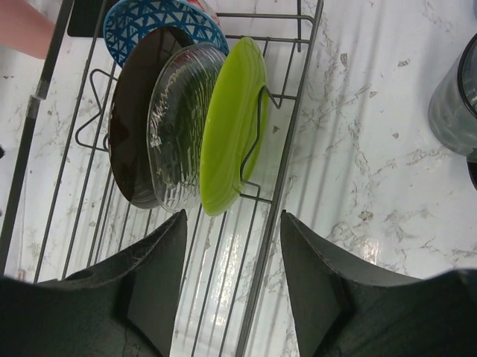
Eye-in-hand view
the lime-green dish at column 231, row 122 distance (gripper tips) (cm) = 7.6
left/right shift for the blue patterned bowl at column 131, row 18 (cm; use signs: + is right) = -9.0
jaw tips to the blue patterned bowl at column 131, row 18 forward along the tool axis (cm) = 19.4
